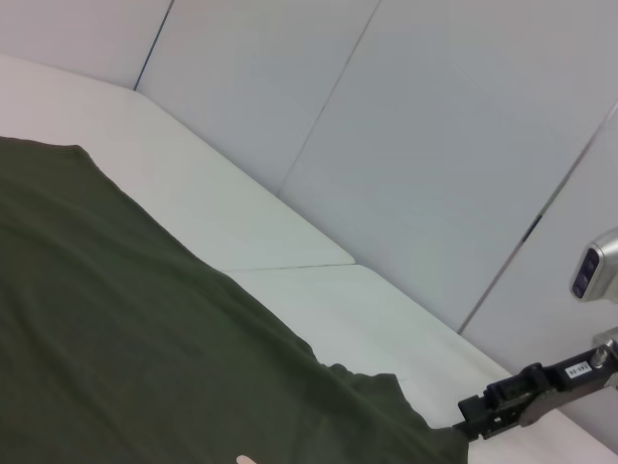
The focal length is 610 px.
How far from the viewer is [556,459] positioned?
2.133 ft

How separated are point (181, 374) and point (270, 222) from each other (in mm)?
445

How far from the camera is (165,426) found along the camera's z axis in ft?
1.291

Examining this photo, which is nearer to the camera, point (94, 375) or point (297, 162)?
point (94, 375)

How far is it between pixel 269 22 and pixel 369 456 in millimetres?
751

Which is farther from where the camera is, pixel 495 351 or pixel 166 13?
pixel 166 13

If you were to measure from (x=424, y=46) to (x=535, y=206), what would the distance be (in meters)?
0.274

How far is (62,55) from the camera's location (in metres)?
1.005

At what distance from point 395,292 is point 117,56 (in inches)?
25.19

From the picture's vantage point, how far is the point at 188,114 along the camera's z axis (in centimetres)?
110.6

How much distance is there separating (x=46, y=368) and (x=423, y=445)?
0.297m

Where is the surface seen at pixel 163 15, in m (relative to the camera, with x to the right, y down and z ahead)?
(-0.259, -0.386, 1.104)

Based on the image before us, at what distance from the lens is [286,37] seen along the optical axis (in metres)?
0.993

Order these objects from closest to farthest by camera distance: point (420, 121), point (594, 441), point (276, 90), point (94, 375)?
point (94, 375)
point (594, 441)
point (420, 121)
point (276, 90)

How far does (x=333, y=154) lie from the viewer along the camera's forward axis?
955 millimetres

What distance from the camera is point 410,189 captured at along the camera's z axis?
2.920 ft

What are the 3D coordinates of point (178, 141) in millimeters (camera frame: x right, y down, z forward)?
(-213, -148, 1006)

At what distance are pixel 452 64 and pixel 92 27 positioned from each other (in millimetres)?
585

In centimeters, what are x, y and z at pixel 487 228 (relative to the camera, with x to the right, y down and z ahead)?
(24.2, -0.4, 83.4)

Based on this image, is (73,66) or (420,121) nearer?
(420,121)

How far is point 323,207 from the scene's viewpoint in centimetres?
96.8

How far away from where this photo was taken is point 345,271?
0.856 metres

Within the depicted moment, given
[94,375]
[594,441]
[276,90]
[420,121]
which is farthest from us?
[276,90]
